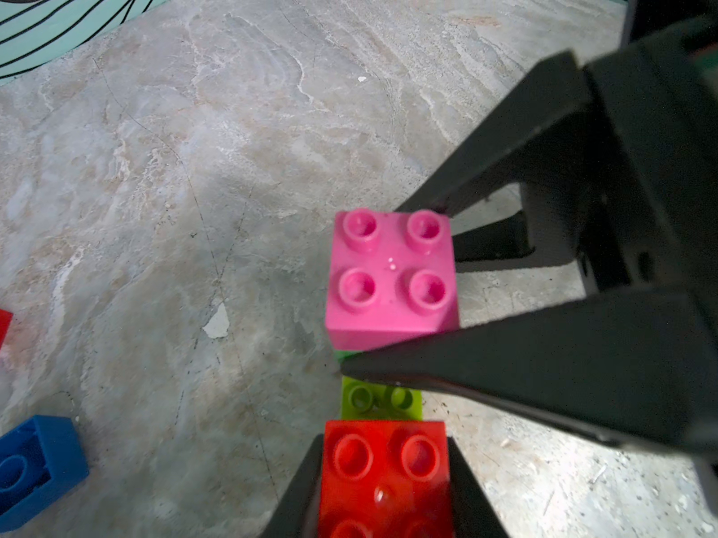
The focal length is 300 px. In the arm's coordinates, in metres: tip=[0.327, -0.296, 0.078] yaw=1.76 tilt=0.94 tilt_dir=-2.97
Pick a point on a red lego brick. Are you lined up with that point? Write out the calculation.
Red lego brick: pixel (384, 469)
Spot straight below the gripper: (381, 445)
Gap right in the picture ≈ 0.000 m
Gap up in the picture ≈ -0.005 m
Picture right, in the arm's axes = (cos(yaw), sin(yaw)) = (cos(1.76), sin(1.76)) = (-0.188, 0.982)
Picture up, in the arm's axes = (-sin(yaw), cos(yaw)) = (-0.982, -0.188)
Move = gap right × picture right + gap up × picture up = 0.000 × (-0.188, 0.982) + (-0.005) × (-0.982, -0.188) = (0.005, 0.001) m
Goal = tip + move = (0.327, -0.296) + (0.005, 0.001) = (0.332, -0.295) m
Distance to move = √(0.005² + 0.001²) = 0.005 m
Lined up (within 0.02 m)? 0.005 < 0.02, so yes
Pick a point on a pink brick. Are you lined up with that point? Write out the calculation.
Pink brick: pixel (393, 294)
Spot straight below the gripper: (381, 445)
Gap right in the picture ≈ 0.002 m
Gap up in the picture ≈ 0.032 m
Picture right, in the arm's axes = (cos(yaw), sin(yaw)) = (cos(1.76), sin(1.76)) = (-0.188, 0.982)
Picture up, in the arm's axes = (-sin(yaw), cos(yaw)) = (-0.982, -0.188)
Move = gap right × picture right + gap up × picture up = 0.002 × (-0.188, 0.982) + 0.032 × (-0.982, -0.188) = (-0.032, -0.004) m
Goal = tip + move = (0.327, -0.296) + (-0.032, -0.004) = (0.295, -0.300) m
Distance to move = √((-0.032)² + (-0.004)²) = 0.032 m
Lined up (within 0.02 m)? 0.032 ≥ 0.02, so no
